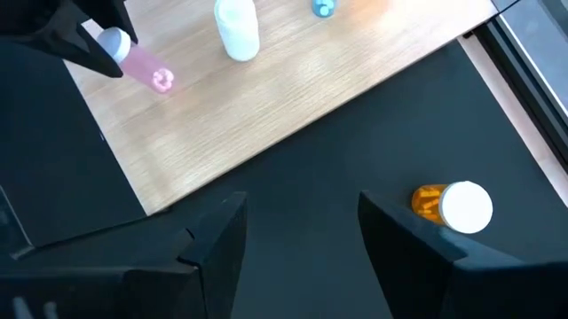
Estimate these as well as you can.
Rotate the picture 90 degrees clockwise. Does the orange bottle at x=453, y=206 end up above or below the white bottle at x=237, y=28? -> below
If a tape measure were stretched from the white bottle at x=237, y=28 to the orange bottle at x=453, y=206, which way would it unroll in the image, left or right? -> right
